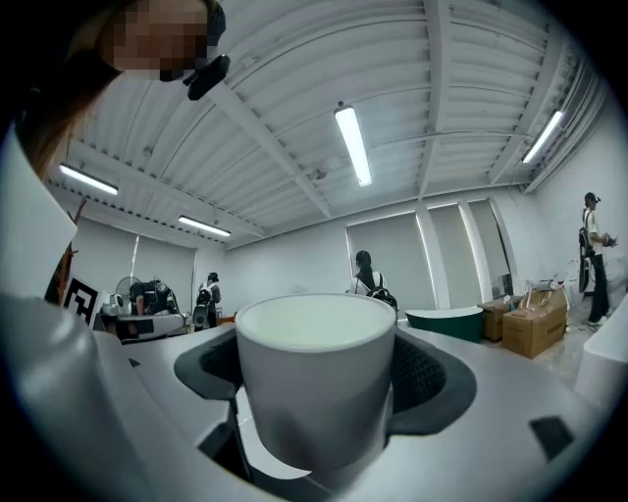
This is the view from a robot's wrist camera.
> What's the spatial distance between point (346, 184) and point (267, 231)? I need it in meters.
3.60
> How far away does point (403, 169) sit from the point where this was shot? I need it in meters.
3.13
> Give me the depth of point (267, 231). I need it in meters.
5.79
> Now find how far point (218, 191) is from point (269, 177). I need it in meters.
1.48
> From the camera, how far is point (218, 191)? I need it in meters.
3.35
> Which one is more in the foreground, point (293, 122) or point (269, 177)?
point (293, 122)
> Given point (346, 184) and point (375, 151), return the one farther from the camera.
point (346, 184)
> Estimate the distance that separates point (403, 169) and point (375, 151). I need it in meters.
1.05
